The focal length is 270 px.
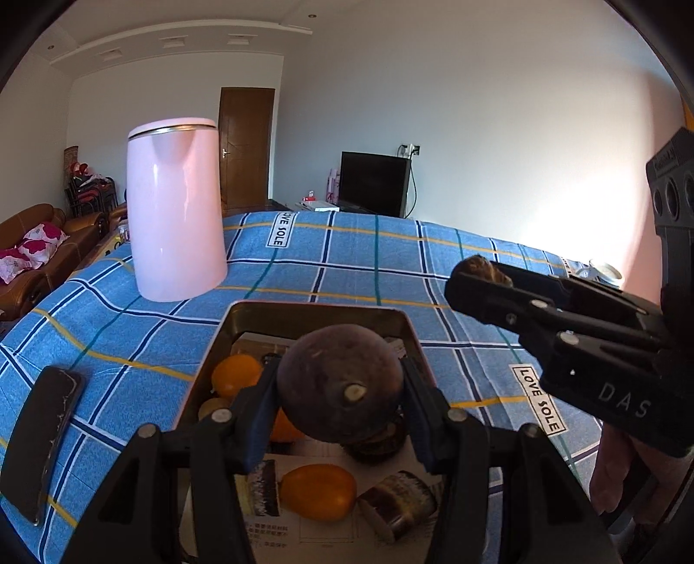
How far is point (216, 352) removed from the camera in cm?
17.3

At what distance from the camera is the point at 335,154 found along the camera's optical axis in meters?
2.376

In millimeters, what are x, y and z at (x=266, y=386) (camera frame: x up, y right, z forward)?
(-33, -27, 92)

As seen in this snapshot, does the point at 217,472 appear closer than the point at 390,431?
Yes

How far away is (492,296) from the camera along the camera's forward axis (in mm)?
100

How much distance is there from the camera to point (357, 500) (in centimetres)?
10.8

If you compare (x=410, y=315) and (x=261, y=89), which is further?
(x=261, y=89)

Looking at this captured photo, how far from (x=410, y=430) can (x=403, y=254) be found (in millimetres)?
350

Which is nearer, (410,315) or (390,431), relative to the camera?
(390,431)

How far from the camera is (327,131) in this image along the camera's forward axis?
2422mm

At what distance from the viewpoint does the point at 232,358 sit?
0.562 feet

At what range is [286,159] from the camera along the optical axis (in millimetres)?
3458

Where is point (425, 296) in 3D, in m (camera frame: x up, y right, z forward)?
(0.001, 0.116, 0.344)

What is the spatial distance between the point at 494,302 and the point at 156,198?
0.311 m

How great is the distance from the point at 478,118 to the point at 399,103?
2.298 feet

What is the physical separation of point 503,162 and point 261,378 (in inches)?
59.72

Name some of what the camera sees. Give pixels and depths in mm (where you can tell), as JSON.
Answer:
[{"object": "white mug", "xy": [605, 270]}, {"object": "round dark purple-brown fruit", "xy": [334, 377], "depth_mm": 84}, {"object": "tall pink kettle", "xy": [175, 208], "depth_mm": 240}, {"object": "metal tin", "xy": [303, 314], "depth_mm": 223}, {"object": "blue checked tablecloth", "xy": [369, 260], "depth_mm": 400}, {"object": "dark phone", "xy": [41, 438]}]

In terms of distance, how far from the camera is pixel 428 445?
6.8 centimetres
